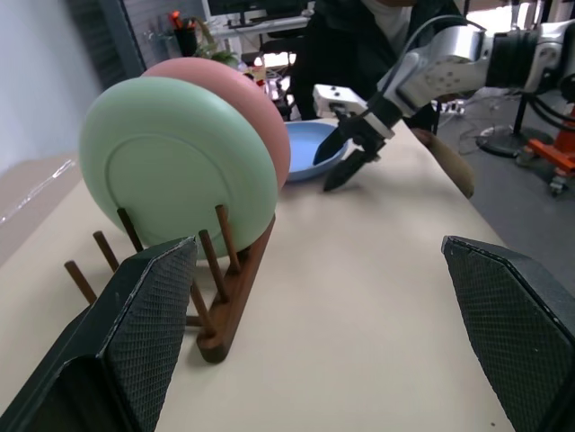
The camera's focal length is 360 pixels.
farther target (the spot at (373,154), the spot at (128,122)) ... the spot at (373,154)
camera range to the spot at (335,204) ... 45.2 cm
farther of the spot at (17,303) and the spot at (393,307) ... the spot at (17,303)
est. distance the spot at (254,211) to the spot at (393,307) ... 14.5 cm
